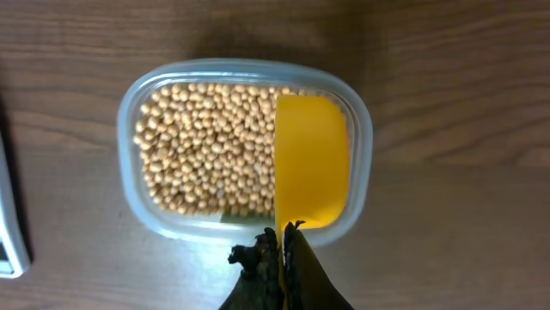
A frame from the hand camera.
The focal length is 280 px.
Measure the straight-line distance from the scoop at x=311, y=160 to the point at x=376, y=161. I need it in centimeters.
15.9 cm

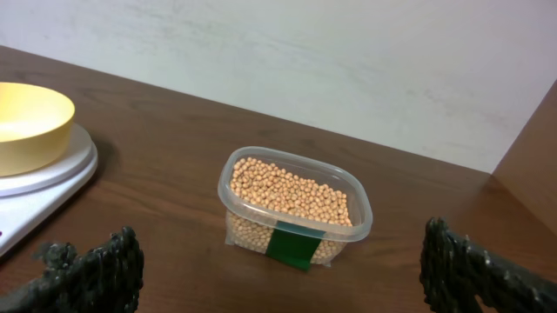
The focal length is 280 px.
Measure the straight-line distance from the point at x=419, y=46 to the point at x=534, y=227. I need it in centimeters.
39.5 cm

